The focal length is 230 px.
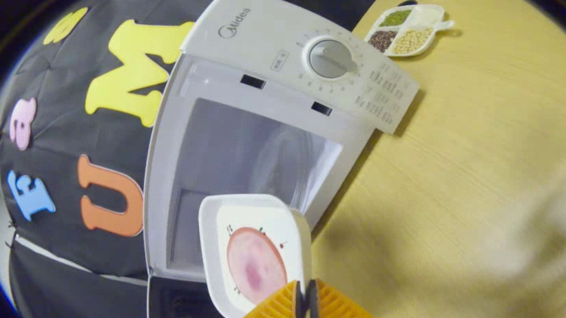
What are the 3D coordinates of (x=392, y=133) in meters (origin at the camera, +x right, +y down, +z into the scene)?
(0.127, -0.038, 0.237)

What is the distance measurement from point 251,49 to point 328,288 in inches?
7.95

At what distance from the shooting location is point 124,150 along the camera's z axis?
1.676 ft

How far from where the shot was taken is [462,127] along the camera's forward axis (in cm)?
16.9

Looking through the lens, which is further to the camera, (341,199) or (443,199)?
(341,199)

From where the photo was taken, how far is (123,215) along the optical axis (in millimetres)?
542

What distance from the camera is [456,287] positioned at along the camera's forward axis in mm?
118

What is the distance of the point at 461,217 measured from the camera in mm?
146

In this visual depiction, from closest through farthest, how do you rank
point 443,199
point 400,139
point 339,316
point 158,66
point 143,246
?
1. point 339,316
2. point 443,199
3. point 400,139
4. point 158,66
5. point 143,246

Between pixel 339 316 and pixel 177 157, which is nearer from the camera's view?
pixel 339 316

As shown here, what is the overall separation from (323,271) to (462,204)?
228mm

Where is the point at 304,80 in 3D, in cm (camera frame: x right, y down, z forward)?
(1.7, -7.9, 18.1)

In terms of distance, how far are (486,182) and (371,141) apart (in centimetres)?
16.9

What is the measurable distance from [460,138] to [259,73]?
0.665 feet

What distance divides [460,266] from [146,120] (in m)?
0.699

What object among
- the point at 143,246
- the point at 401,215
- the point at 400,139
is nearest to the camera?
the point at 401,215

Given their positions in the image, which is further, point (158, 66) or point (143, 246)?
point (143, 246)

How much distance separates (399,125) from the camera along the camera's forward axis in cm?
24.9

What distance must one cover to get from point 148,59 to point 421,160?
0.654 metres

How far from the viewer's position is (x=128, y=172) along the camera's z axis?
529 millimetres

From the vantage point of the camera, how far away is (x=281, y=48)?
16.2cm

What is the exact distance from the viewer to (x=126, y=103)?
0.467 metres

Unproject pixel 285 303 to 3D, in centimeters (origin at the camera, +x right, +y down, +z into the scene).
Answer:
(0.0, 9.0, 9.8)
